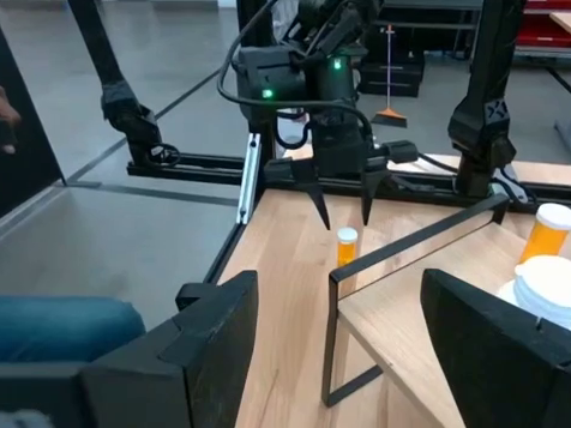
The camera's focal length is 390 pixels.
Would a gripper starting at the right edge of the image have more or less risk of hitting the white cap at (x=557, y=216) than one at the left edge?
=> more
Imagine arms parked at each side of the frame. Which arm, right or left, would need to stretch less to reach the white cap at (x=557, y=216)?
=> right
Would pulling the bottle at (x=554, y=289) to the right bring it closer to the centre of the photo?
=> no
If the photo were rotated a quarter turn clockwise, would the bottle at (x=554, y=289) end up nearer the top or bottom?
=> bottom
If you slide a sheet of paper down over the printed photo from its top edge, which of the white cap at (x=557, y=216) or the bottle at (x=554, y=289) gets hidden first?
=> the white cap
